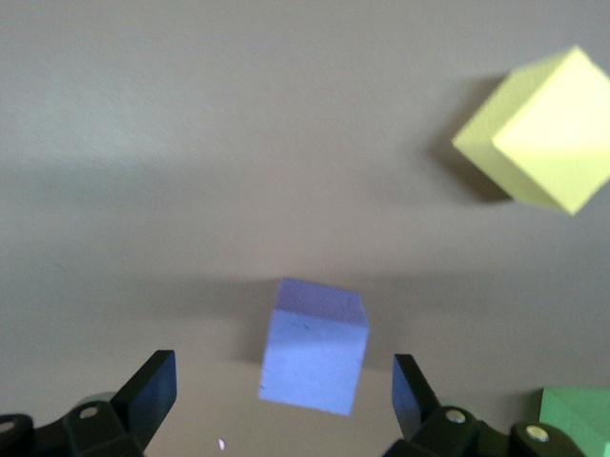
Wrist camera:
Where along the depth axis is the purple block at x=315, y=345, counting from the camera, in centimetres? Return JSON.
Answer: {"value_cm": 22}
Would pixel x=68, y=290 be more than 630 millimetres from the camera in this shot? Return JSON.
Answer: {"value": false}
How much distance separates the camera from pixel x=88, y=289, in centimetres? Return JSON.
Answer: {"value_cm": 28}
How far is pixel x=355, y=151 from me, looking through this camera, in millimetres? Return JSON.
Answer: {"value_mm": 257}
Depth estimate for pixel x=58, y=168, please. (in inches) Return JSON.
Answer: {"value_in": 10}
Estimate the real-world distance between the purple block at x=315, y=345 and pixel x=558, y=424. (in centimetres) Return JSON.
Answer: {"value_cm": 21}
